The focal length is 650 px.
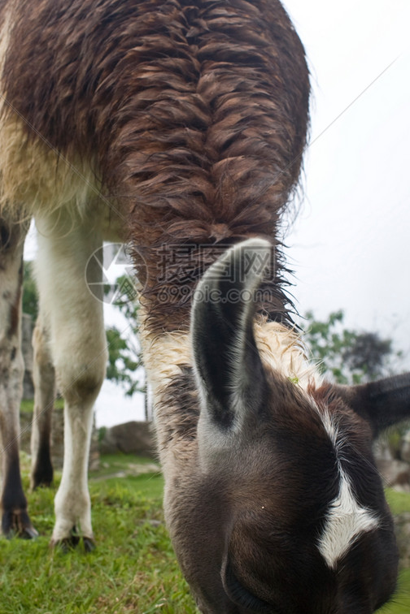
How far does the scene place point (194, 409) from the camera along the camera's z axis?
219 cm

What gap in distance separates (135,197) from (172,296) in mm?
429

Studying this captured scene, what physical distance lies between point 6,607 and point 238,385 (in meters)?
1.88

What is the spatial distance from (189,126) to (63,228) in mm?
1561

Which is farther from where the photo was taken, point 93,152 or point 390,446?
point 390,446

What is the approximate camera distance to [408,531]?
565 inches

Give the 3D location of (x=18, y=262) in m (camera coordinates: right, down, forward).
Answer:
(-1.29, -0.31, 4.41)

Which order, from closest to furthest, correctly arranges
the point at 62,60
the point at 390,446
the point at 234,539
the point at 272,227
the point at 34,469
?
the point at 234,539
the point at 272,227
the point at 62,60
the point at 34,469
the point at 390,446

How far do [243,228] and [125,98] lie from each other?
2.87 feet

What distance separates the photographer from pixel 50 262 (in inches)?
154

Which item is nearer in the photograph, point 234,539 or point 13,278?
point 234,539

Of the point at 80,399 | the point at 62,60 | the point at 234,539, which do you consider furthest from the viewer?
the point at 80,399

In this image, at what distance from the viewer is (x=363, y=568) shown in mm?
1709

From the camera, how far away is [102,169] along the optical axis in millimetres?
2938

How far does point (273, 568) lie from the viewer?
5.55 ft

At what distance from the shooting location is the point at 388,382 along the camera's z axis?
6.78 feet

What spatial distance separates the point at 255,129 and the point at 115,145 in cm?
59

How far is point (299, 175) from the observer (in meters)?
3.62

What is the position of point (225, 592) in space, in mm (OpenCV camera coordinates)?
(57, 804, 1871)

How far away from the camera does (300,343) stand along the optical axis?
7.37ft

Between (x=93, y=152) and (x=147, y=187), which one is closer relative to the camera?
(x=147, y=187)

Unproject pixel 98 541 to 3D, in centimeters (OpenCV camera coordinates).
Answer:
(-64, 140, 393)

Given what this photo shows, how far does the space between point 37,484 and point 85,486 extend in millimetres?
1382
